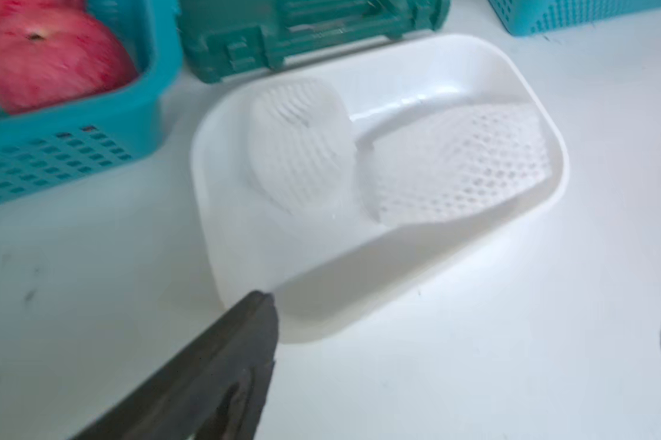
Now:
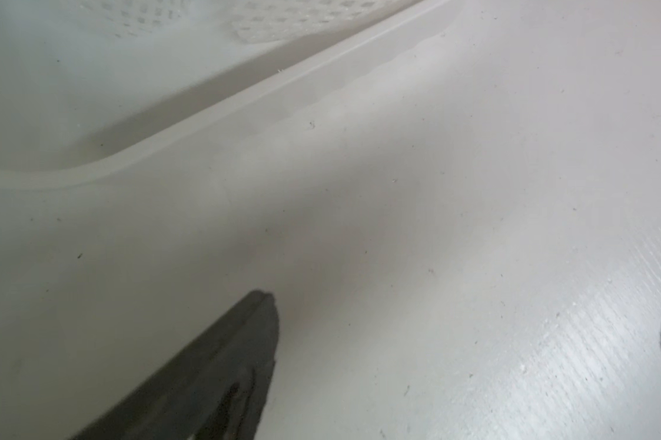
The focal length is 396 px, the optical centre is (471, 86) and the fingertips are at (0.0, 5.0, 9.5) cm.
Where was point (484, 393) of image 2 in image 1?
out of view
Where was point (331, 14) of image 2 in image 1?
[445, 210]
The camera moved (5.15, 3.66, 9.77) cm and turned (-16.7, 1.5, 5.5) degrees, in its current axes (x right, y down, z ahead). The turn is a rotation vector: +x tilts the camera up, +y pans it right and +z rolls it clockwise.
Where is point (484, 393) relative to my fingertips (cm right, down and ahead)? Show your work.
In image 1: out of view, so can't triangulate
Estimated depth ≈ 19.1 cm
Right of the camera ≈ 0.7 cm
Down from the camera ≈ 13.9 cm
From the fingertips = (right, down, depth) - fingertips = (0.7, 13.9, 19.1) - (0.0, 5.0, 9.5) = (0.7, 8.9, 9.6) cm
Would closing now pinch that exact spot? no
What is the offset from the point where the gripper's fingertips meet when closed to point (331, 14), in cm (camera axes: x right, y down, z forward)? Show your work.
In image 1: (445, 210)
Lens distortion: small
Corrected for the turn = (445, 210) rotated by (16.7, -1.5, -5.5) degrees = (442, 93)
Shift in x = 442 - 331 = 111 px
Pixels from centre = 442 - 471 = -29 px
Depth = (focal length * move right - pixels from centre * move ahead) / shift = (396 * 5.15 - (-29) * 9.77) / 111 = (2039.4 - (-283.33)) / 111 = 2322.73 / 111 = 20.9 cm
Right of the camera ≈ -7.4 cm
Down from the camera ≈ -3.6 cm
From the fingertips = (right, down, depth) - fingertips = (-7.4, -3.6, 20.9) - (0.0, 5.0, 9.5) = (-7.4, -8.6, 11.4) cm
Would closing now pinch that exact spot? no
